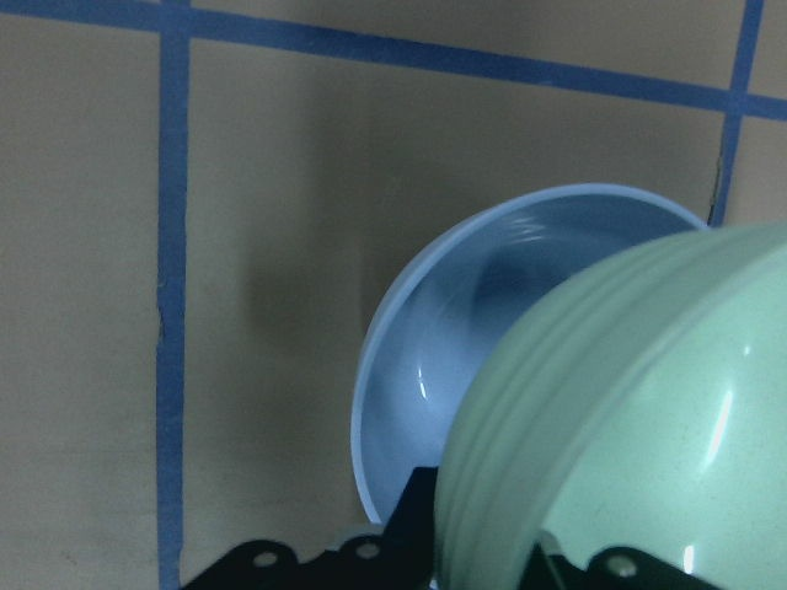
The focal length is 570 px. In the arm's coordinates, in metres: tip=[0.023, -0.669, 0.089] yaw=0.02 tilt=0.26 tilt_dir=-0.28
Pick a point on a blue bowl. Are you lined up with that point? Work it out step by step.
Blue bowl: pixel (432, 369)
Where the gripper would land: (391, 419)
Gap right in the picture ~ 0.020 m
Gap up in the picture ~ 0.014 m
Picture right, in the arm's axes = (cos(yaw), sin(yaw)) = (cos(0.02), sin(0.02)) = (1.000, 0.020)
Picture up, in the arm's axes = (-sin(yaw), cos(yaw)) = (-0.020, 1.000)
Move = gap right * picture right + gap up * picture up = 0.020 * (1.000, 0.020) + 0.014 * (-0.020, 1.000) = (0.020, 0.014) m
New position = tip + move = (0.023, -0.669) + (0.020, 0.014) = (0.043, -0.655) m
Distance to move = sqrt(0.020**2 + 0.014**2) = 0.024 m
Lined up (within 0.02 m)? 0.024 >= 0.02, so no
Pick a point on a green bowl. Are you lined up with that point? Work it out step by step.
Green bowl: pixel (638, 419)
Where the gripper would land: (391, 419)
Gap right in the picture ~ 0.062 m
Gap up in the picture ~ 0.017 m
Picture right, in the arm's axes = (cos(yaw), sin(yaw)) = (cos(0.02), sin(0.02)) = (1.000, 0.020)
Picture up, in the arm's axes = (-sin(yaw), cos(yaw)) = (-0.020, 1.000)
Move = gap right * picture right + gap up * picture up = 0.062 * (1.000, 0.020) + 0.017 * (-0.020, 1.000) = (0.062, 0.018) m
New position = tip + move = (0.023, -0.669) + (0.062, 0.018) = (0.085, -0.651) m
Distance to move = sqrt(0.062**2 + 0.018**2) = 0.065 m
Lined up (within 0.02 m)? 0.065 >= 0.02, so no
